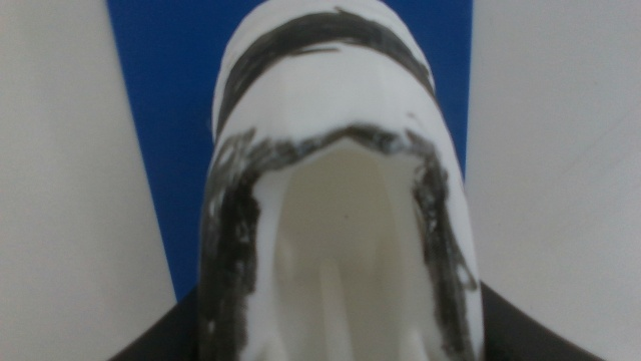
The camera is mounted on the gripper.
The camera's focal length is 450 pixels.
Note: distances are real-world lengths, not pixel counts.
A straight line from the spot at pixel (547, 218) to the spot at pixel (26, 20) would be 191 mm long.
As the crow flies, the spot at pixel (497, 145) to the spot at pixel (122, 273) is 148 mm.
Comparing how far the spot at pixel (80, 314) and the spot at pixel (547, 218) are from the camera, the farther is the spot at pixel (80, 314).
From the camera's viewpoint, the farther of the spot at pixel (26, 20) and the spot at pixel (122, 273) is the spot at pixel (122, 273).
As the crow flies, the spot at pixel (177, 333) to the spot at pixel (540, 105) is 129 mm.
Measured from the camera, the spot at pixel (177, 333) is 84 mm away.
